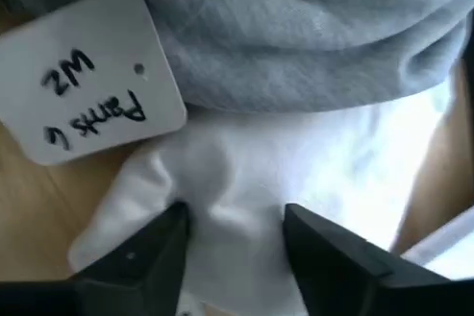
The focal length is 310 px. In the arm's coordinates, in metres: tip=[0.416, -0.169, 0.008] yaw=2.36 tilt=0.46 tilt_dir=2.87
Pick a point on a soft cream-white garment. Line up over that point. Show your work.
Soft cream-white garment: pixel (283, 197)
Going straight down, the gripper lands at: (239, 216)
Offset right in the image ~ 0.013 m
Offset up in the image ~ 0.008 m
Image right, in the arm's axes = (cos(yaw), sin(yaw)) = (cos(2.36), sin(2.36)) = (-0.710, 0.704)
Image up, in the arm's axes = (-sin(yaw), cos(yaw)) = (-0.704, -0.710)
Move = offset right * image right + offset up * image up = 0.013 * (-0.710, 0.704) + 0.008 * (-0.704, -0.710) = (-0.015, 0.003) m
New position = tip + move = (0.416, -0.169) + (-0.015, 0.003) = (0.401, -0.166) m
Distance to move = sqrt((-0.015)**2 + 0.003**2) = 0.015 m
Lined up to begin with (within 0.02 m)? 0.015 < 0.02, so yes
